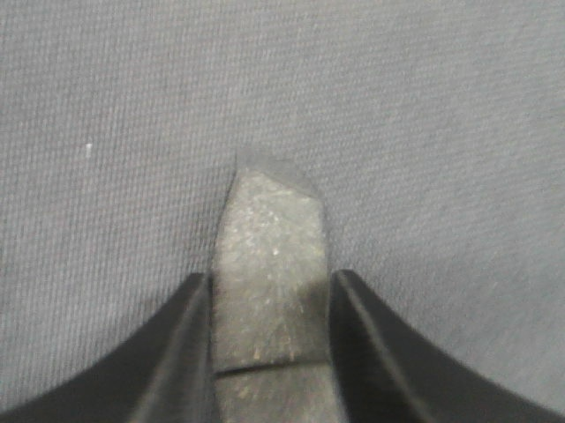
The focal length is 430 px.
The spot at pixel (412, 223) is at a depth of 16 centimetres.
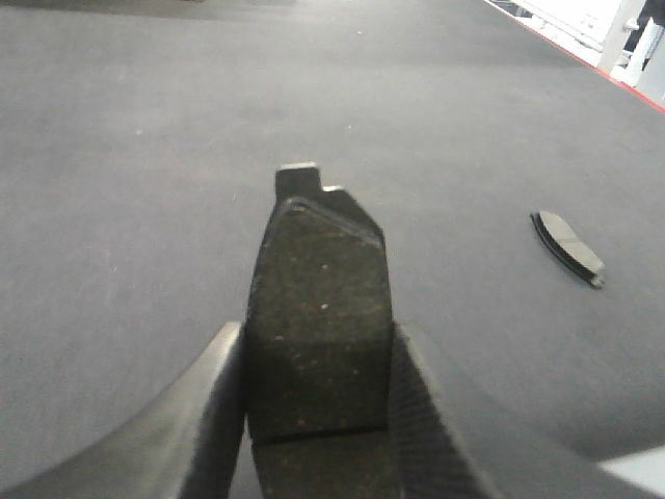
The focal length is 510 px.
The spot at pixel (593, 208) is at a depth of 64 centimetres.
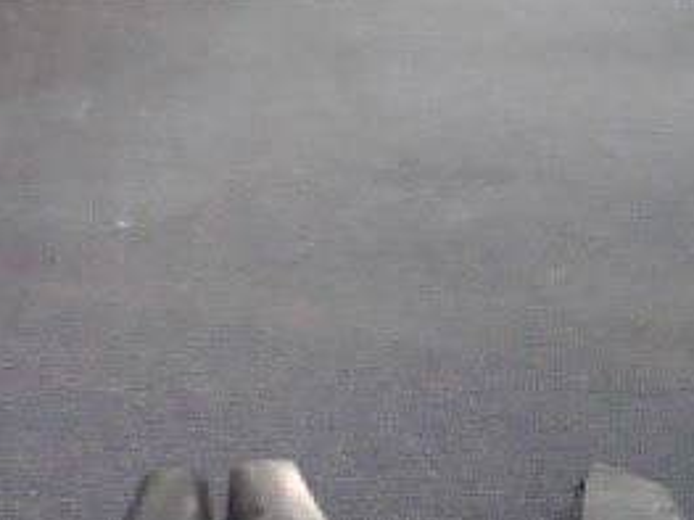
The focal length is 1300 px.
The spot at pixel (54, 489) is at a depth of 41 centimetres.
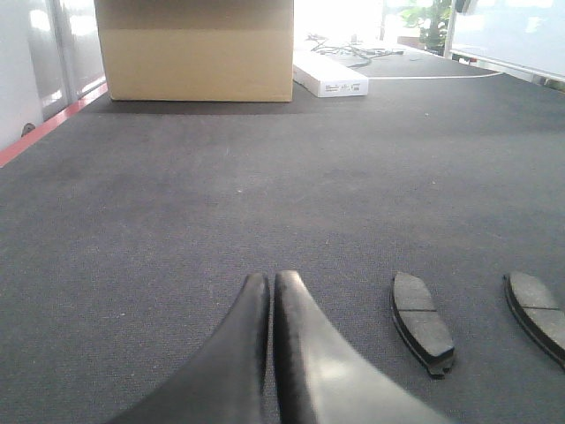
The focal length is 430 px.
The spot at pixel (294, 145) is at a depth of 80 centimetres.
